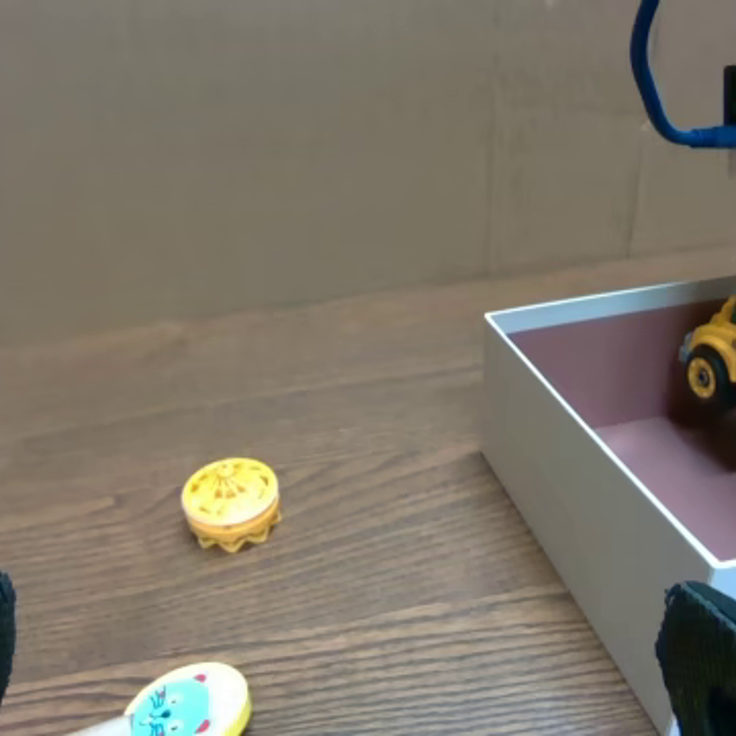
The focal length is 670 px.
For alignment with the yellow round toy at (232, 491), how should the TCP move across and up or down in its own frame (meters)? 0.057 m left, 0.138 m down
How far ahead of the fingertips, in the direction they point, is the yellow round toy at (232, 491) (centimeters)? ~21.4 cm
